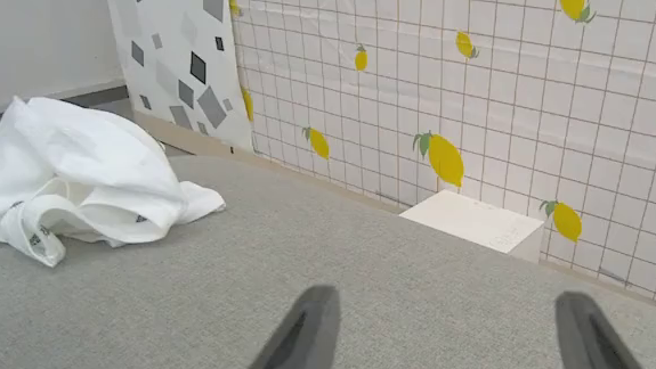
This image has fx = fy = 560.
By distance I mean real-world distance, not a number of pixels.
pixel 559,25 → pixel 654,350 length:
25 in
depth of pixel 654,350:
13 in
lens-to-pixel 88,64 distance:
83 in
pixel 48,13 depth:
78 in
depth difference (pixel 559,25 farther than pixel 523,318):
18 in
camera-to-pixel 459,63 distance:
38 in
